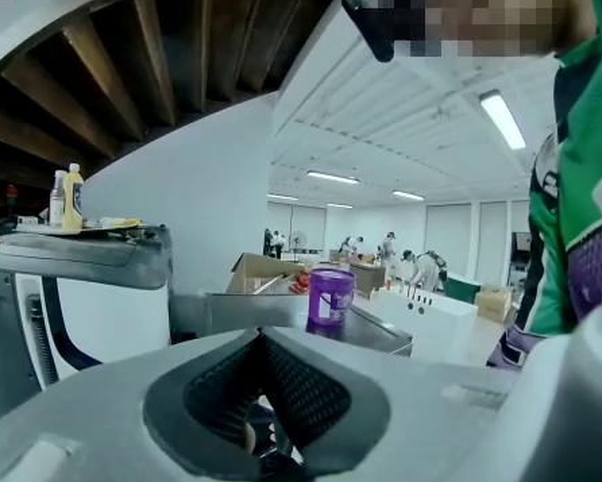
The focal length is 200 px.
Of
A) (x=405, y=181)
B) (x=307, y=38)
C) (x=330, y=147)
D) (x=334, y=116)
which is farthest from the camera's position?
(x=405, y=181)

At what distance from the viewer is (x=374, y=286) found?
14.319 ft

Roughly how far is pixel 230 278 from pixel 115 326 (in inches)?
55.95

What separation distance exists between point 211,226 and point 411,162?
3.625m

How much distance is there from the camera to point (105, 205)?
116.7 centimetres

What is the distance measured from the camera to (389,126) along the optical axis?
95.68 inches

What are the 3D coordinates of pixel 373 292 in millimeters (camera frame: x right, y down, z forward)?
(1359, 958, 3783)

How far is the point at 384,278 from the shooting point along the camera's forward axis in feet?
14.784

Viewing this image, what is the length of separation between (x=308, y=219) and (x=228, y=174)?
13.121 ft

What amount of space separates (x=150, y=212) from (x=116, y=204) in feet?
0.991

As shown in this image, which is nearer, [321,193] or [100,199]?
[100,199]

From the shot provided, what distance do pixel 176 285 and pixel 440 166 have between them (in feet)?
15.169

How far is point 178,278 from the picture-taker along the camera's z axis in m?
1.534

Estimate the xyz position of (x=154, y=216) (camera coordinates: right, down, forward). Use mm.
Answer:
(-1182, -188, 1379)

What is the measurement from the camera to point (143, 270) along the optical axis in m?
0.447

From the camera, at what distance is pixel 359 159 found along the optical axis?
3.611 meters

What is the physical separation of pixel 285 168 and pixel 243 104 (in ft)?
8.559

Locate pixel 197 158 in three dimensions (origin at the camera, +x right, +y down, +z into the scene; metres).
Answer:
(-0.858, -0.702, 1.489)

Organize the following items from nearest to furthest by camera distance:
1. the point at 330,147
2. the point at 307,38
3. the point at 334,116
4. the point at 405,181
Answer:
the point at 307,38 → the point at 334,116 → the point at 330,147 → the point at 405,181

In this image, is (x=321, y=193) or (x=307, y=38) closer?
(x=307, y=38)

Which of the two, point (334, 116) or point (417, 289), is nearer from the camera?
point (334, 116)

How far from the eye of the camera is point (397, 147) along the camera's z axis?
3.032m

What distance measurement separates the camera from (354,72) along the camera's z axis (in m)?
1.562
